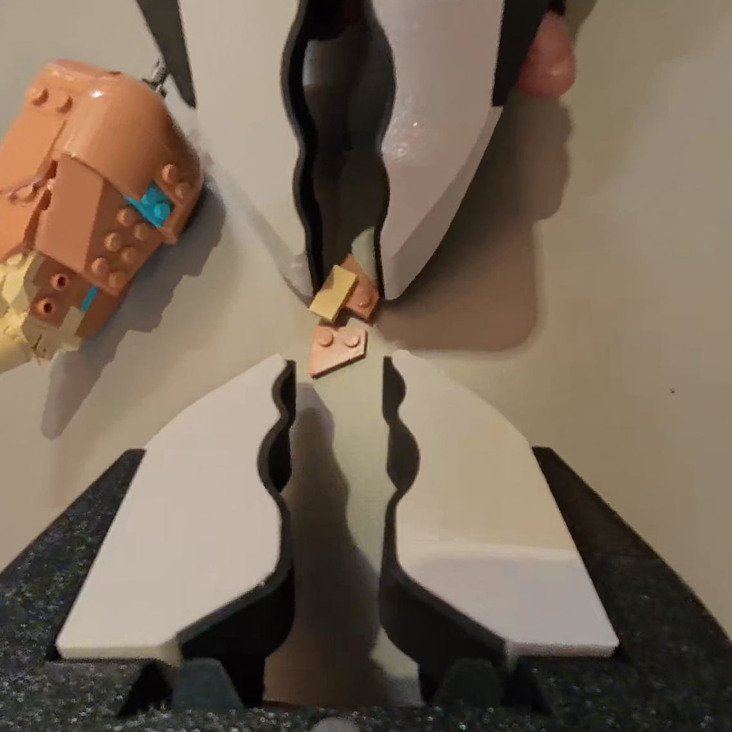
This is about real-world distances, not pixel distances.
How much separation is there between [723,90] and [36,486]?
24.2cm

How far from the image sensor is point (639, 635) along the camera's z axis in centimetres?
6.4

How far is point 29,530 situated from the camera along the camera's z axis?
154mm

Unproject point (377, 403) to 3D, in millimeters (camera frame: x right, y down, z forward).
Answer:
(3, 12, 153)

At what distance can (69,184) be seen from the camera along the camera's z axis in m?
0.132

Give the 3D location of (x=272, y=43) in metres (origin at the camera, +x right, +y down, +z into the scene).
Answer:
(-0.020, -0.068, 0.115)

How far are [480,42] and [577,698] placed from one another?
0.116m

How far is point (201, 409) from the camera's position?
10.2 centimetres

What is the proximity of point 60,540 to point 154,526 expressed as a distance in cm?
1.3

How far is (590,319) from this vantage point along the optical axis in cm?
15.2

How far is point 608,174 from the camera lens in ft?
0.533

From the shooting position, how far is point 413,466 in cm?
9.5

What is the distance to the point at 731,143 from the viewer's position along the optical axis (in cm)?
16.0

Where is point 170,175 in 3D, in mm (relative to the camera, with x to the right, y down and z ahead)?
(-55, -53, 147)

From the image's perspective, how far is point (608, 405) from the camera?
0.476ft
